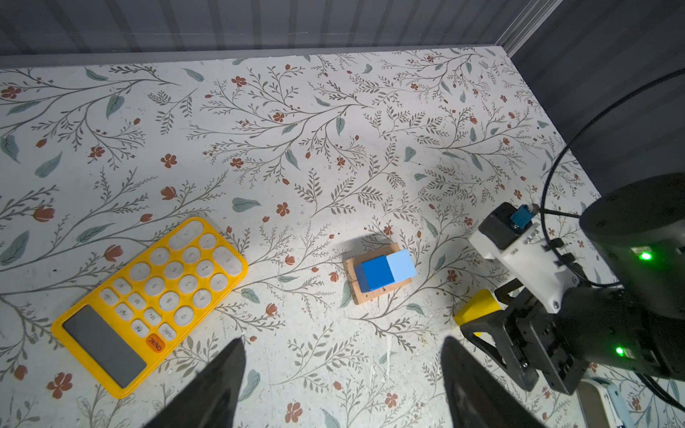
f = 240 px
**Question:** how far the yellow calculator at (148, 303) from the blue cube at (376, 272)
Use a full sentence.
**Answer:** A straight line from the yellow calculator to the blue cube at (376, 272) would be 22.2 cm long.

**Question:** Tell me the width of the yellow calculator in the real world. Tell me briefly.
**Answer:** For the yellow calculator, the width is 8.5 cm.

**Question:** What's the depth of the light-blue cube at (402, 265) in this frame? Use a full sentence.
**Answer:** In camera coordinates, the light-blue cube at (402, 265) has a depth of 27.1 cm.

**Question:** How far is the blue cube at (376, 272) from where the picture was taken? Use a full sentence.
**Answer:** The blue cube at (376, 272) has a depth from the camera of 26.1 cm.

